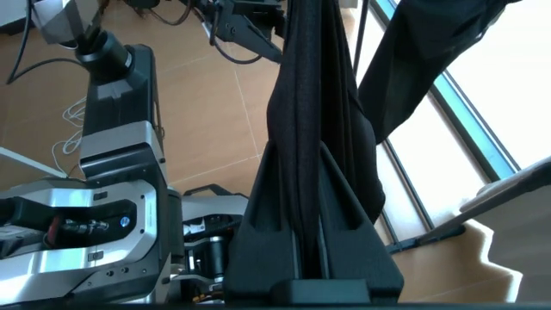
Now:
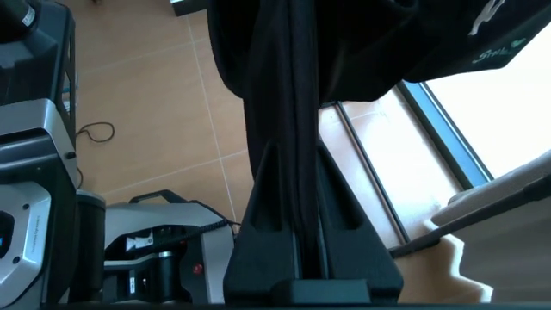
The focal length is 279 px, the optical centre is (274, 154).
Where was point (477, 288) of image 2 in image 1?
[506, 274]
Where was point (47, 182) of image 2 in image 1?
[152, 180]
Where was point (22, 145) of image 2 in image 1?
[133, 154]
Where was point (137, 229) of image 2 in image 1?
[191, 217]
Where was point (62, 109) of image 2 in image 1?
[154, 126]
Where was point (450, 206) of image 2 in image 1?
[477, 197]
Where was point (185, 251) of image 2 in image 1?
[232, 236]
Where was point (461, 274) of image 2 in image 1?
[489, 260]
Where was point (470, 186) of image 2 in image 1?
[497, 178]
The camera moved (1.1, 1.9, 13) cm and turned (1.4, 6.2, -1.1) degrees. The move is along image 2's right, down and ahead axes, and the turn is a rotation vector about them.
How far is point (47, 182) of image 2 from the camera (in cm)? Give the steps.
Match in image 1: (152, 180)
Lens distortion: small
With the camera's turn undone = (152, 180) rotated by (-1.4, -6.2, 1.1) degrees = (113, 186)
Parallax in x = 113 - 47 = 66 px
Pixels from centre = 113 - 274 = -161 px
Depth = (focal length · move right - pixels from centre · move ahead) / parallax = (279 · 1.1 - (-161) · 13) / 66 = (306.9 - (-2093)) / 66 = 2399.9 / 66 = 36.4 cm
